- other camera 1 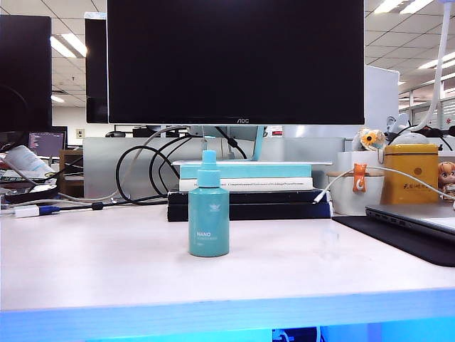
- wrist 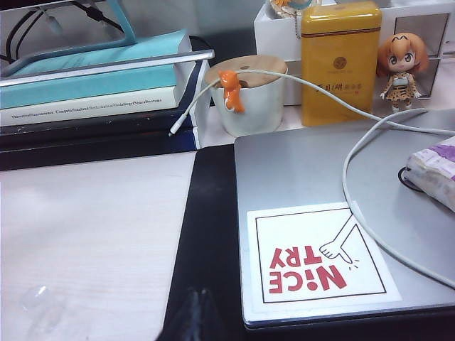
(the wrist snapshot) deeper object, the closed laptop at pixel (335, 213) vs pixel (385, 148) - pixel (385, 148)
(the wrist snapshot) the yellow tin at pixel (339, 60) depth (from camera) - 37 centimeters
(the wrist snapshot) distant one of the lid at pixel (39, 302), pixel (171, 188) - pixel (171, 188)
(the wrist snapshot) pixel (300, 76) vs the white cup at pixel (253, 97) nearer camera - the white cup at pixel (253, 97)
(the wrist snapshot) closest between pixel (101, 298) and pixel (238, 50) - pixel (101, 298)
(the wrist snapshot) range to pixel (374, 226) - 25 centimeters
